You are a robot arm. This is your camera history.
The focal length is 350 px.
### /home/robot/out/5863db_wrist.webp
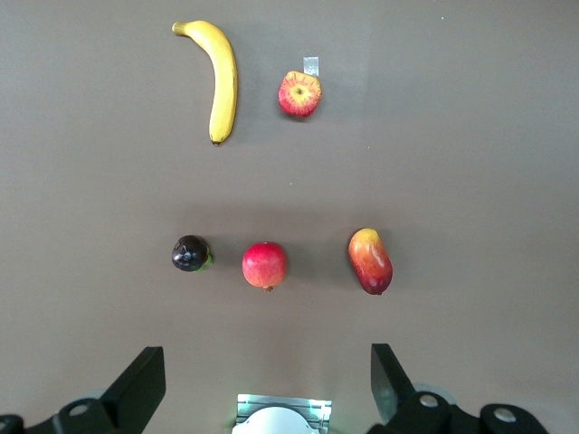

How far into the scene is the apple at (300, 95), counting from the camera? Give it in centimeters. about 52.6 centimeters
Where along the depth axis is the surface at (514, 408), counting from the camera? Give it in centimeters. about 9.8 centimeters
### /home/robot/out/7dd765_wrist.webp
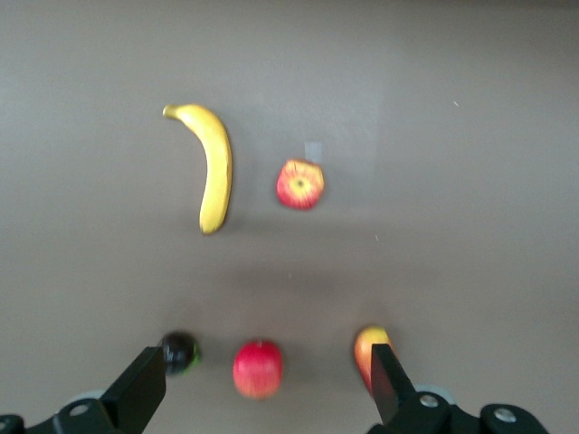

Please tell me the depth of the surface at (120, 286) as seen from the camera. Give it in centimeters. about 55.8 centimeters
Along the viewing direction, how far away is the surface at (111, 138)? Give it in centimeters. about 51.8 centimeters
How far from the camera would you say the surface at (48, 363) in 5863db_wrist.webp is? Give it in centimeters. about 72.5 centimeters
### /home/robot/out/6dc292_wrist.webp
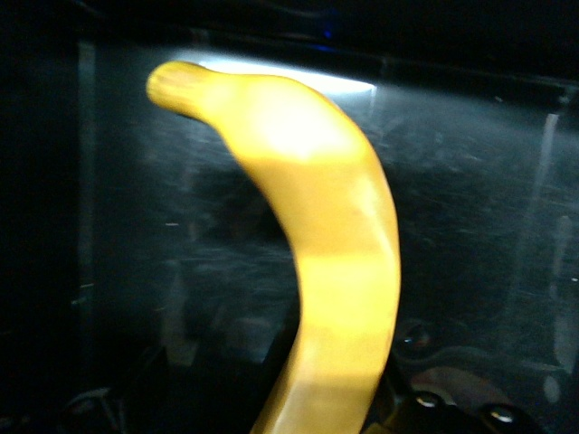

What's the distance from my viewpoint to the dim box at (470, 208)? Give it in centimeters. about 13.7 centimeters
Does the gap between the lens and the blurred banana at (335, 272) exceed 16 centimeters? no
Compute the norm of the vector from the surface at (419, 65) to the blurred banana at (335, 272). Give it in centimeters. about 7.9 centimeters
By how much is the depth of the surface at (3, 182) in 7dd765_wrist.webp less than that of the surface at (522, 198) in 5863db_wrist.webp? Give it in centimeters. 8.1 centimeters
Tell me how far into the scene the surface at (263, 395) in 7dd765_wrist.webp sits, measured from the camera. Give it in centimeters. about 52.8 centimeters
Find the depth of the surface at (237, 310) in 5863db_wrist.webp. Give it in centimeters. about 68.4 centimeters
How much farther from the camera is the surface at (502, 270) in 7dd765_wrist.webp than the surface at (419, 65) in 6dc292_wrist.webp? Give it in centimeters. 41.7 centimeters
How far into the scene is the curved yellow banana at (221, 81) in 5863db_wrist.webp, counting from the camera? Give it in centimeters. about 53.5 centimeters
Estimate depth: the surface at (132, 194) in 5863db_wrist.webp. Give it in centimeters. about 62.3 centimeters
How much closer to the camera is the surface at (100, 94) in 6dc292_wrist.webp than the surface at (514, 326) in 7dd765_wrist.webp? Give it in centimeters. 42.4 centimeters
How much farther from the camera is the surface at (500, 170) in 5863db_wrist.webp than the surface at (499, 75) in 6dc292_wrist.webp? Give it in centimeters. 47.8 centimeters
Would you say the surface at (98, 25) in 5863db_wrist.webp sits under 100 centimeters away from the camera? yes
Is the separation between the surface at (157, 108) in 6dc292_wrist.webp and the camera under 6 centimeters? no
